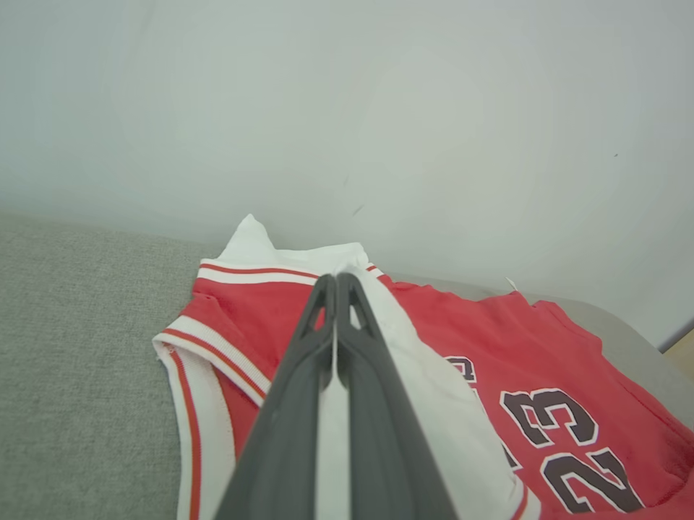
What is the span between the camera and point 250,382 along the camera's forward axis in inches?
6.85

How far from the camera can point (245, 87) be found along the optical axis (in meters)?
0.349

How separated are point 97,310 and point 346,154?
0.318 m

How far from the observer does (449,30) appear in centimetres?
37.8

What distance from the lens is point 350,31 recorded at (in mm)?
350

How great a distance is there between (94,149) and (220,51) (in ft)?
0.520

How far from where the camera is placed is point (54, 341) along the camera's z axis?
6.11 inches

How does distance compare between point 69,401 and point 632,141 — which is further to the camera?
point 632,141

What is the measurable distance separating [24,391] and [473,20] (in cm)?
48.0

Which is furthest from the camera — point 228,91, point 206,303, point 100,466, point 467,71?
point 467,71

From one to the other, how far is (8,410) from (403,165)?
0.429 meters

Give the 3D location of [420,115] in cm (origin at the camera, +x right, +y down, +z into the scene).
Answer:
(8.7, -17.1, 42.4)

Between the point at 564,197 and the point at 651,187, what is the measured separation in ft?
0.637

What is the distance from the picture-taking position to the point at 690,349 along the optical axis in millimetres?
1012

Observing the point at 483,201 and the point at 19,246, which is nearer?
the point at 19,246

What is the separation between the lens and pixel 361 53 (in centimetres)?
36.5

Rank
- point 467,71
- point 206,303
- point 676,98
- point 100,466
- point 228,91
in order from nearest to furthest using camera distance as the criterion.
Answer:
1. point 100,466
2. point 206,303
3. point 228,91
4. point 467,71
5. point 676,98

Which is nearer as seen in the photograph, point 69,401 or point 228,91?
point 69,401

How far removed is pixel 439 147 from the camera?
455mm

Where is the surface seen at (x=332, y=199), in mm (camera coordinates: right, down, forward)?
(-19, -78, 453)

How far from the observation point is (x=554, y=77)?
1.469 ft

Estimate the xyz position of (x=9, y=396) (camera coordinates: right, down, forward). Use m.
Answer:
(-0.137, 0.056, 0.127)

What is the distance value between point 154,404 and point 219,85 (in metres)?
0.305
